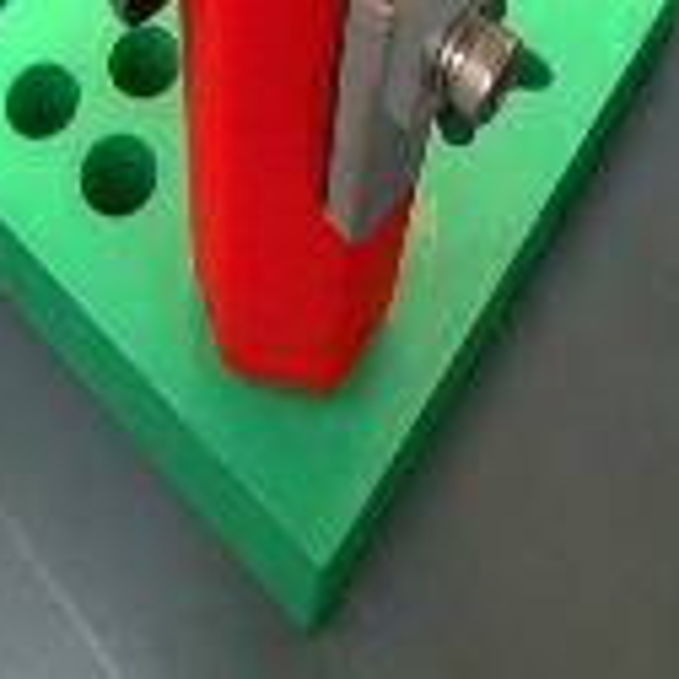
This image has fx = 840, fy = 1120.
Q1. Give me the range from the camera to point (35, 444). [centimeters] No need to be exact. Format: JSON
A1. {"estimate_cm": 25}

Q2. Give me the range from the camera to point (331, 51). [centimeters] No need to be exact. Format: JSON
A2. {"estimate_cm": 13}

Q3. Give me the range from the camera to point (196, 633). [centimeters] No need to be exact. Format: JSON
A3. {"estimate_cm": 23}

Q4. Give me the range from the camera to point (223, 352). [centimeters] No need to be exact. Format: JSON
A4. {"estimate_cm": 20}

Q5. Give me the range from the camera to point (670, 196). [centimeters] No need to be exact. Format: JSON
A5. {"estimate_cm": 30}

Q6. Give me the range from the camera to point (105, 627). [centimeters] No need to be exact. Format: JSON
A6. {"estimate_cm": 23}

